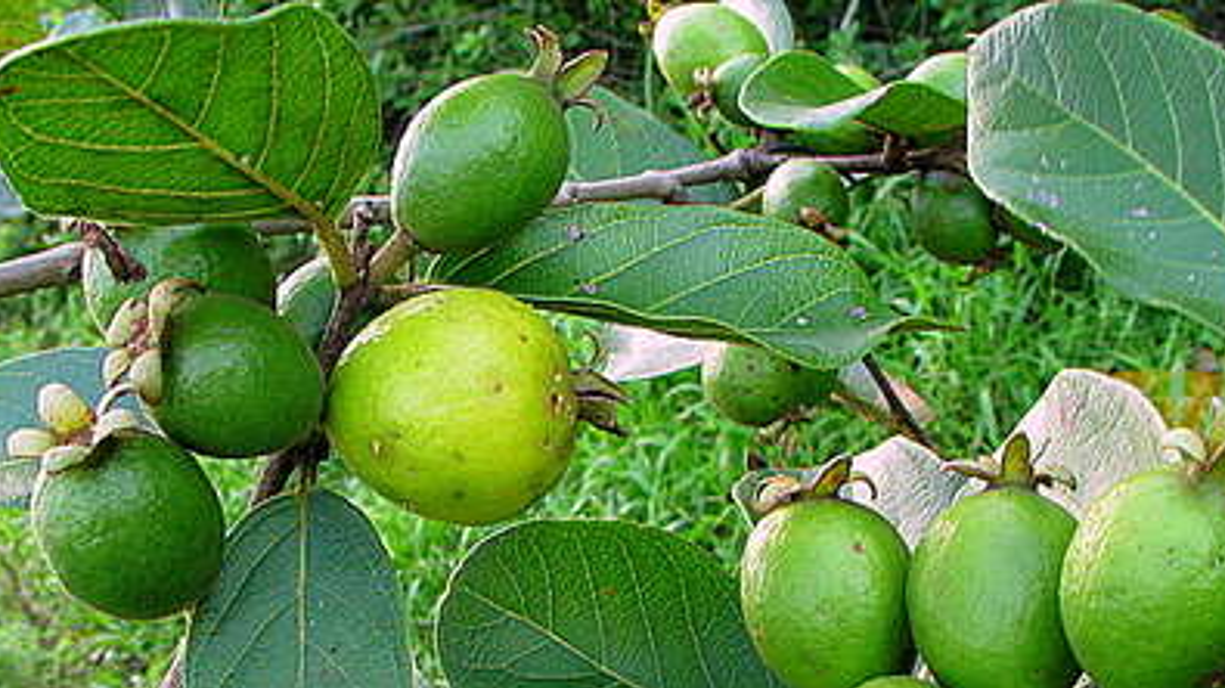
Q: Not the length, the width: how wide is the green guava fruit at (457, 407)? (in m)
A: Approximately 0.032 meters.
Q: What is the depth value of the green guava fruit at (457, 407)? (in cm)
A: Approximately 35.9 centimeters.
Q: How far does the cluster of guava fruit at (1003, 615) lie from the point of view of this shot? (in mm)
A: Approximately 358 millimeters.
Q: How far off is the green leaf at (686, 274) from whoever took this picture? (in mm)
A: Approximately 384 millimeters.
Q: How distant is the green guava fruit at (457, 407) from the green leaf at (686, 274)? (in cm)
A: Approximately 4.6 centimeters.
